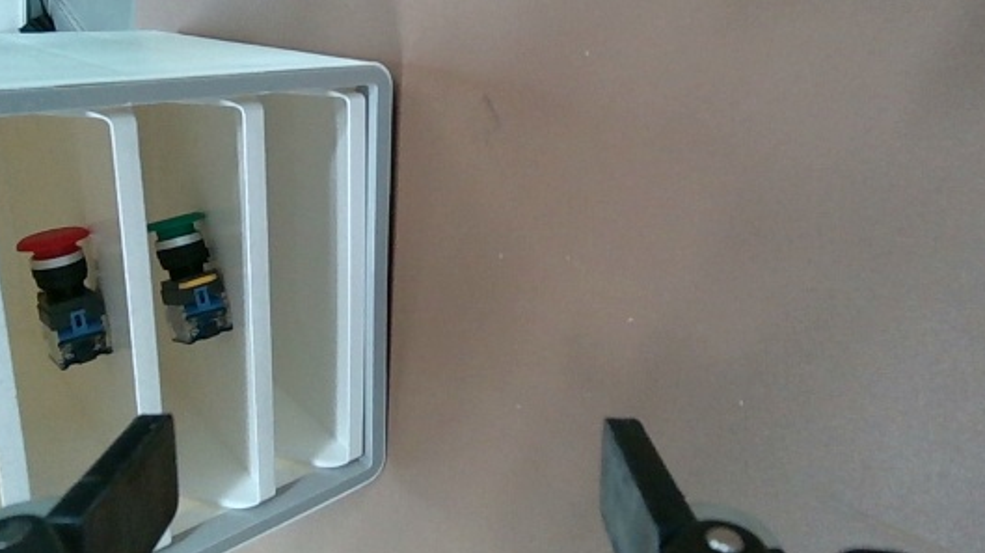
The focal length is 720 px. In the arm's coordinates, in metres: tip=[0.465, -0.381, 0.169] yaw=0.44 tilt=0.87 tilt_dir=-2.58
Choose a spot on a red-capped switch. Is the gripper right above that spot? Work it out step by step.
Red-capped switch: pixel (60, 289)
Where the gripper would land: (754, 288)
Error right in the picture ~ -0.322 m
Error up in the picture ~ -0.039 m
Picture right, in the arm's axes = (cos(yaw), sin(yaw)) = (cos(0.44), sin(0.44)) = (0.905, 0.426)
Picture up, in the arm's axes = (-sin(yaw), cos(yaw)) = (-0.426, 0.905)
Move = error right * picture right + error up * picture up = -0.322 * (0.905, 0.426) + (-0.039) * (-0.426, 0.905) = (-0.275, -0.172) m
Goal = tip + move = (0.465, -0.381) + (-0.275, -0.172) = (0.190, -0.553) m
Length of the move = sqrt((-0.275)**2 + (-0.172)**2) = 0.324 m
Lined up (within 0.02 m)? 0.324 >= 0.02, so no
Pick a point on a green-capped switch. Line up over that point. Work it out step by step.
Green-capped switch: pixel (187, 272)
Where the gripper would land: (754, 288)
Error right in the picture ~ -0.302 m
Error up in the picture ~ -0.039 m (measured in the arm's xy plane; from this camera angle, the point appears above the landing spot)
Picture right, in the arm's axes = (cos(yaw), sin(yaw)) = (cos(0.44), sin(0.44)) = (0.905, 0.426)
Picture up, in the arm's axes = (-sin(yaw), cos(yaw)) = (-0.426, 0.905)
Move = error right * picture right + error up * picture up = -0.302 * (0.905, 0.426) + (-0.039) * (-0.426, 0.905) = (-0.257, -0.164) m
Goal = tip + move = (0.465, -0.381) + (-0.257, -0.164) = (0.208, -0.545) m
Length of the move = sqrt((-0.257)**2 + (-0.164)**2) = 0.305 m
Lined up already (within 0.02 m)? 0.305 >= 0.02, so no
